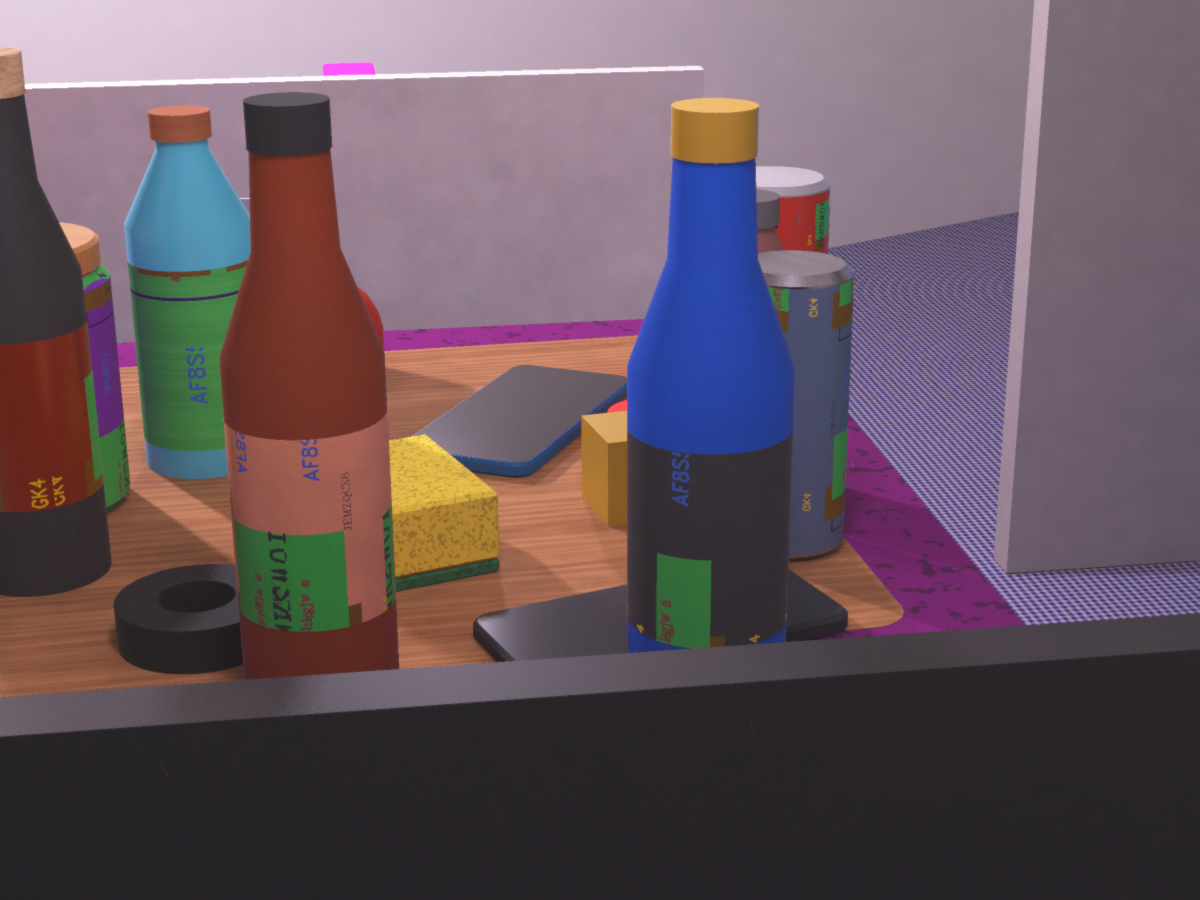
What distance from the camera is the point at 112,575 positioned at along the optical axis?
0.838 m

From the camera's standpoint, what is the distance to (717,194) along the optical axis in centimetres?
63.3

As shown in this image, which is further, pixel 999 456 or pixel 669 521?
pixel 999 456

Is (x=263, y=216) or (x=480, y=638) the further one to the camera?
(x=480, y=638)

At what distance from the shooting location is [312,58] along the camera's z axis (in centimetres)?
400.1

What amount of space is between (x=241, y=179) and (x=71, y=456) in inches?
25.68

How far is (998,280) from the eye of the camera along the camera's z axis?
15.477ft

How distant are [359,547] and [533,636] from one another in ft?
0.335

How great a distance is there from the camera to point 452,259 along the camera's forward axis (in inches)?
57.78

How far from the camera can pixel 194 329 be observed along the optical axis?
0.925m

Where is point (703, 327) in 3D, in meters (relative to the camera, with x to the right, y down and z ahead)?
(0.036, -0.042, 0.641)

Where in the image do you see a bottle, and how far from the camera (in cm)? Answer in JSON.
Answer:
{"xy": [305, 419], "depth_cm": 66.2}

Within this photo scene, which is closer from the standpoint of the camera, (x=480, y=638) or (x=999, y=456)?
(x=480, y=638)

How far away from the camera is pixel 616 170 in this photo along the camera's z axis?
4.799 feet

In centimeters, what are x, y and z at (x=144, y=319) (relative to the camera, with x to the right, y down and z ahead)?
(-22.7, -6.5, 93.1)

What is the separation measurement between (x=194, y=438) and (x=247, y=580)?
0.267 meters

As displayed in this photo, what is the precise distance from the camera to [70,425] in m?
0.803

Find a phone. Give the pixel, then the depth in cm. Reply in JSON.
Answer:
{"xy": [523, 418], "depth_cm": 101.3}

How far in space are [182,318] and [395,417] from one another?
157mm
